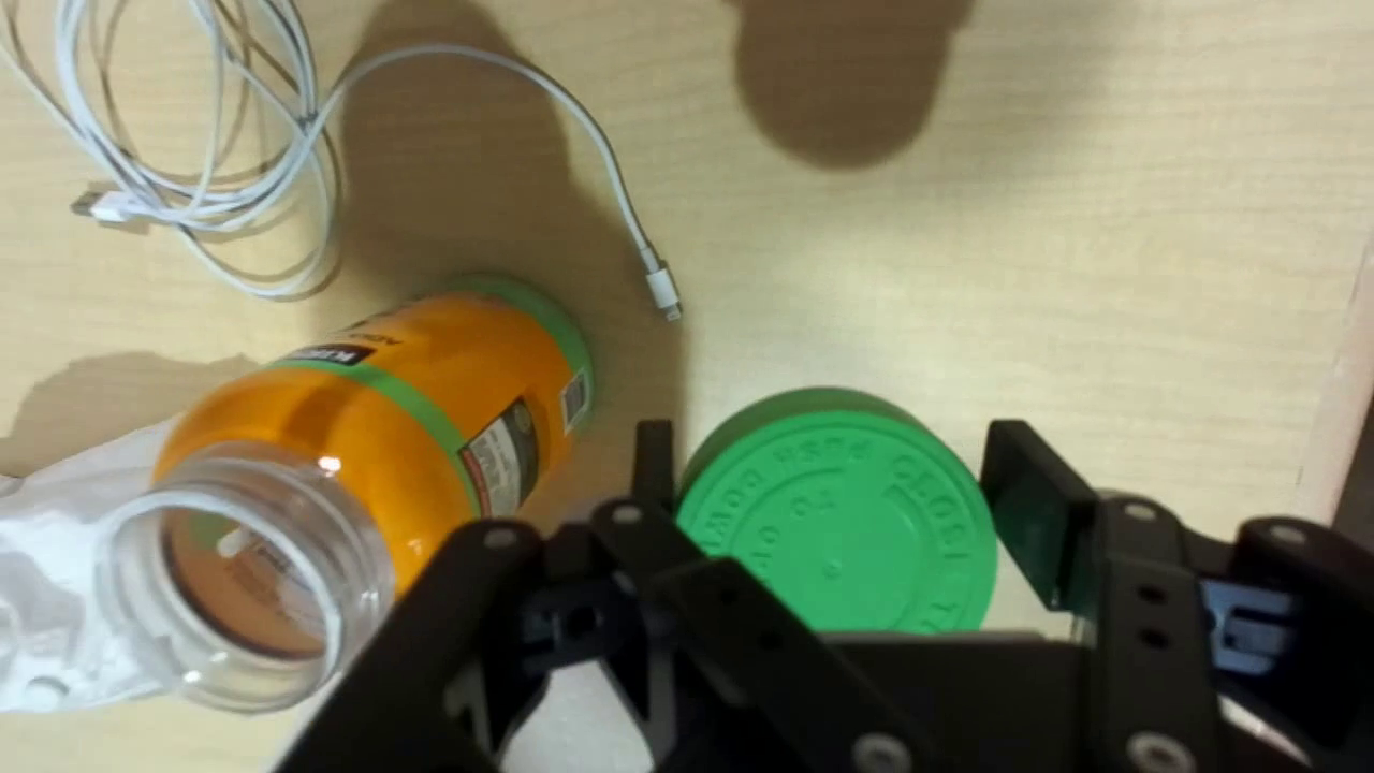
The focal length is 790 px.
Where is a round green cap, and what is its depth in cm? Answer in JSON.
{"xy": [848, 526], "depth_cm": 16.4}
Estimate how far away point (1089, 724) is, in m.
0.080
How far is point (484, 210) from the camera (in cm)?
32.8
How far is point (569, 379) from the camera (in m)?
0.311
